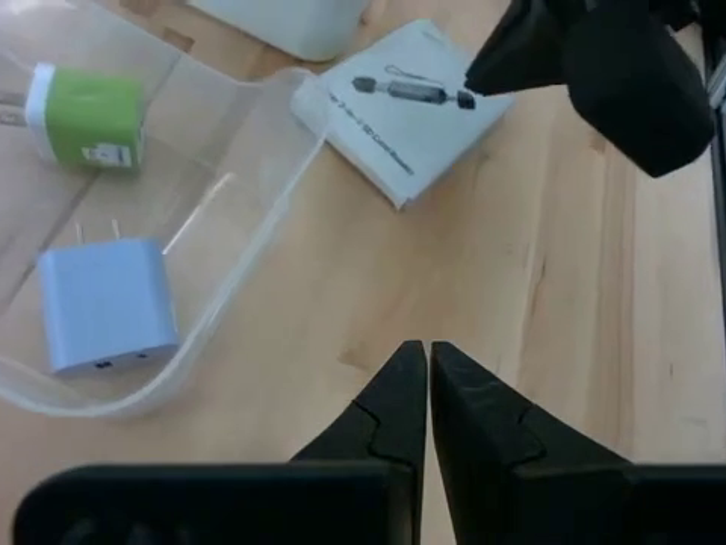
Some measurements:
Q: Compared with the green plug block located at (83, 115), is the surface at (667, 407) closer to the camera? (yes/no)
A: No
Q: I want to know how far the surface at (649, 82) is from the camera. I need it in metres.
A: Approx. 0.154 m
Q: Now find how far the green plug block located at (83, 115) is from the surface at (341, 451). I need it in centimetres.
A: Approx. 19.5 cm
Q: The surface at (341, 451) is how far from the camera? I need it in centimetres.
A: Approx. 6.0 cm
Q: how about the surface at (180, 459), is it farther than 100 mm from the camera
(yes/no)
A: Yes
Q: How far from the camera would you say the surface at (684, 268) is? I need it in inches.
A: Approx. 12.2 in
